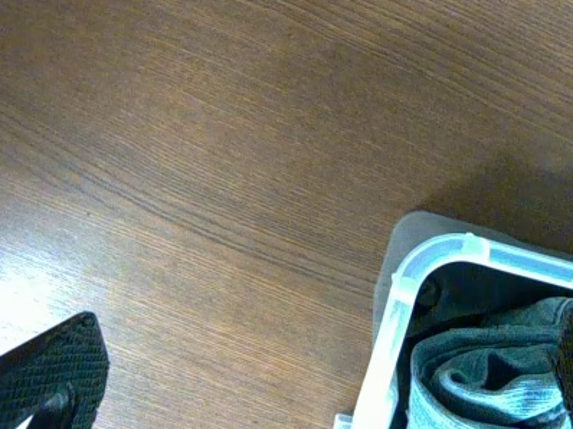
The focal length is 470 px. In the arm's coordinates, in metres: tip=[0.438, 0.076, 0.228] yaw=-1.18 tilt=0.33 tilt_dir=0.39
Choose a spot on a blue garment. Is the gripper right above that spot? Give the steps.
Blue garment: at (483, 376)
Going straight down, the gripper lands at: (334, 176)
Gap right in the picture ≈ 0.068 m
Gap up in the picture ≈ -0.073 m
Picture right, in the arm's axes = (cos(yaw), sin(yaw)) = (cos(-1.18), sin(-1.18)) = (0.381, -0.925)
Picture up, in the arm's axes = (-sin(yaw), cos(yaw)) = (0.925, 0.381)
Move = gap right × picture right + gap up × picture up = 0.068 × (0.381, -0.925) + (-0.073) × (0.925, 0.381) = (-0.042, -0.091) m
Target = tip + move = (0.438, 0.076) + (-0.042, -0.091) = (0.396, -0.015) m
Length of the move = √((-0.042)² + (-0.091)²) = 0.100 m
Lined up (within 0.02 m)? 0.100 ≥ 0.02, so no
